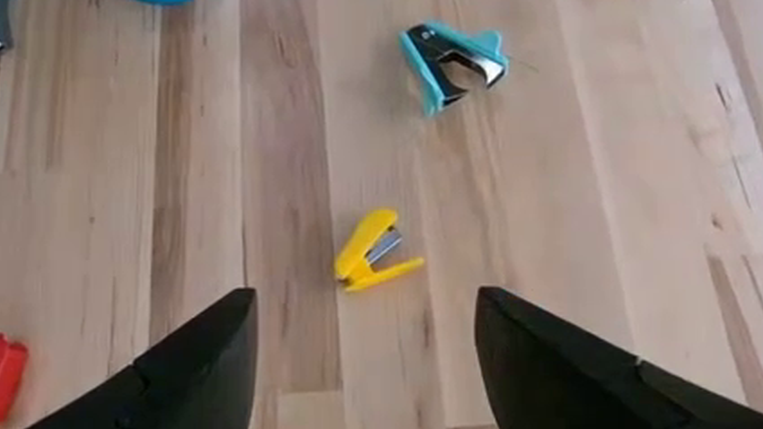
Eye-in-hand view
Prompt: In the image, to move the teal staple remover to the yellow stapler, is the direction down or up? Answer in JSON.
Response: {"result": "down"}

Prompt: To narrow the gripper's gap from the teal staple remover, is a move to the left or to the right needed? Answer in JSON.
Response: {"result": "right"}

